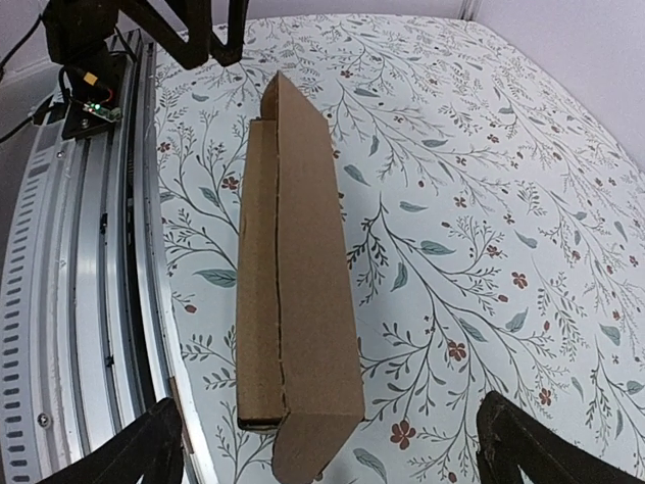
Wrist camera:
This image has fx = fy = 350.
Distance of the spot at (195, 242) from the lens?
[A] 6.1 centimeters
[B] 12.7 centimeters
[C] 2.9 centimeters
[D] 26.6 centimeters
[D]
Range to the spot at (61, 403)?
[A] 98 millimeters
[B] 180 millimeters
[B]
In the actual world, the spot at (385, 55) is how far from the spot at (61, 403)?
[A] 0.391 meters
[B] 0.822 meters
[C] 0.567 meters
[C]
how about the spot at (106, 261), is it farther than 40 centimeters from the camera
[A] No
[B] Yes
[A]
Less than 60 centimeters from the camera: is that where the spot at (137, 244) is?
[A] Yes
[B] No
[A]
